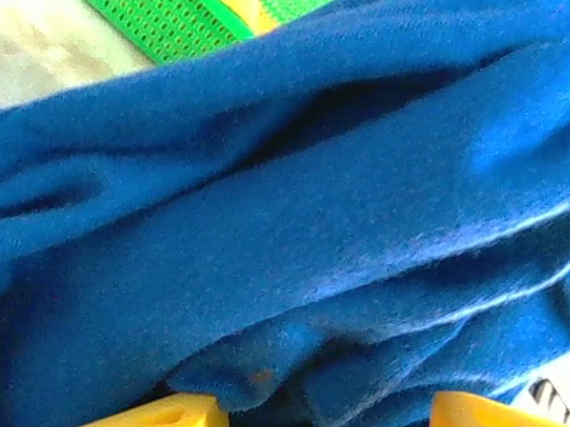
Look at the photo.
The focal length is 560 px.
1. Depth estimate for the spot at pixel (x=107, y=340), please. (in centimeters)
8.6 cm
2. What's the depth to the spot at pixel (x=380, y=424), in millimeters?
94 mm
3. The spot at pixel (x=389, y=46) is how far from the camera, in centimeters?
7.4 cm
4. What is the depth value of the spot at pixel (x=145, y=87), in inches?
3.2 in
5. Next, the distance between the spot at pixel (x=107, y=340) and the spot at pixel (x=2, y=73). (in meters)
0.334 m
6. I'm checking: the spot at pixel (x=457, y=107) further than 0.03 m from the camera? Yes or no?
Yes
